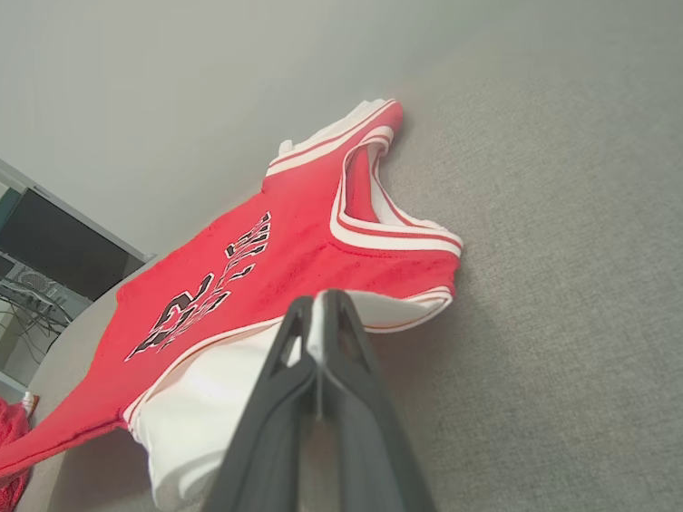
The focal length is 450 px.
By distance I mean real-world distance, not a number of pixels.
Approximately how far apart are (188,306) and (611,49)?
36.7 cm

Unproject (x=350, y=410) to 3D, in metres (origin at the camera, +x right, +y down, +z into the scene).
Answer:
(0.001, 0.025, 0.073)

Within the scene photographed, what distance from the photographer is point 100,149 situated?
817mm

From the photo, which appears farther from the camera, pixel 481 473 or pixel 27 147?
pixel 27 147

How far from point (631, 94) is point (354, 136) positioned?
0.202 metres

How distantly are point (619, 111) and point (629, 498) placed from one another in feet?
0.654

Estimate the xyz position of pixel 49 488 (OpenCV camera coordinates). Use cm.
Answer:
(-27.4, 21.9, 39.3)

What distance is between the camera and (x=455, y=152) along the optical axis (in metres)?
0.318

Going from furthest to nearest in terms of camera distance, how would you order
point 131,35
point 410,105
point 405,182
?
point 131,35 > point 410,105 > point 405,182

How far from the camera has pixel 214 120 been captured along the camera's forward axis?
0.782m

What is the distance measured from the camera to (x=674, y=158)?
0.221m

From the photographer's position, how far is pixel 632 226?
21.3 cm

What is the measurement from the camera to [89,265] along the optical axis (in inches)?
64.44

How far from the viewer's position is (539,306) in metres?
0.217

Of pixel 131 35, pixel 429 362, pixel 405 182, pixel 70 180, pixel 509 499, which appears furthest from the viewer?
pixel 70 180

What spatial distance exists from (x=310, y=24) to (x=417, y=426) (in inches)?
25.03

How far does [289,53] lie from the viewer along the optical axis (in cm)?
70.5

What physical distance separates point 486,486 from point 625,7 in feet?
1.043

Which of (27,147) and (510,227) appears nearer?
(510,227)

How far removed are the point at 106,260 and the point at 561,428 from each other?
1.901 m

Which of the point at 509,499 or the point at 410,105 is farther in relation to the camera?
the point at 410,105

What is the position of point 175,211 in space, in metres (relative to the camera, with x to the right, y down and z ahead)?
(-0.356, -0.095, 0.937)

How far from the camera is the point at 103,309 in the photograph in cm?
59.5
